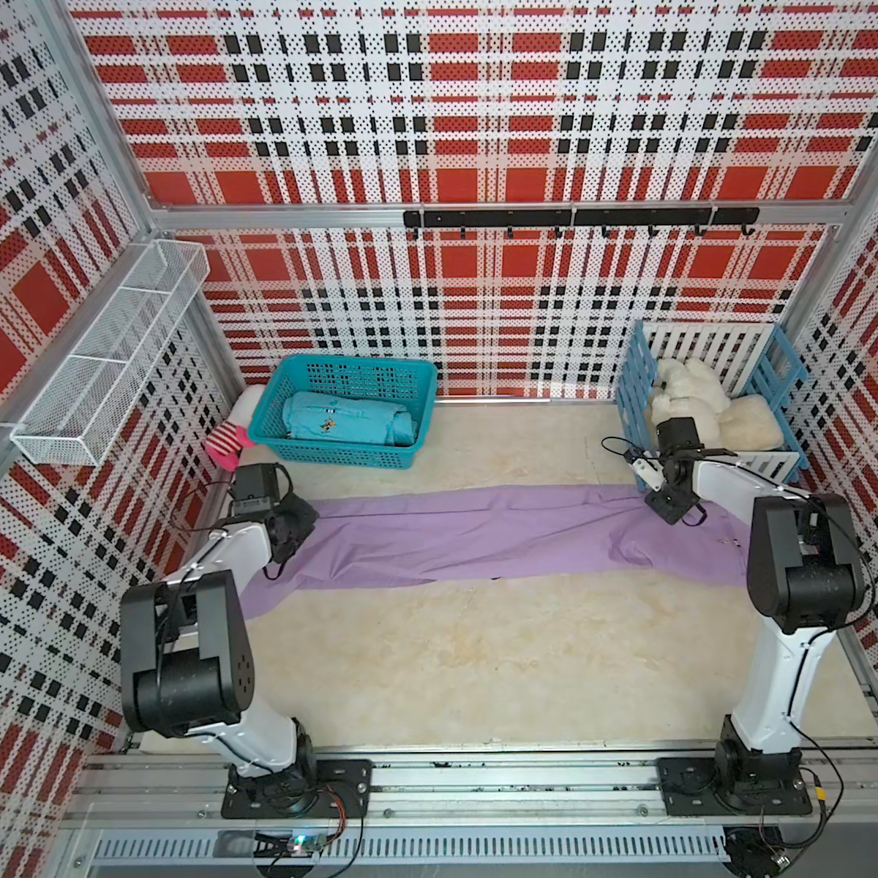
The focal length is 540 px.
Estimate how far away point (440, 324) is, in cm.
114.1
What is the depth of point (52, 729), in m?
0.71
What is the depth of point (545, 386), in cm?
127.4
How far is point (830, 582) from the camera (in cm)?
54.4
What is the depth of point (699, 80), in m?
0.78
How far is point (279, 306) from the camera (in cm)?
109.5
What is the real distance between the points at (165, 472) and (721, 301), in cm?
112.2
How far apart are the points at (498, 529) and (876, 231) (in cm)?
81.3
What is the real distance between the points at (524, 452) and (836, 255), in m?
0.67
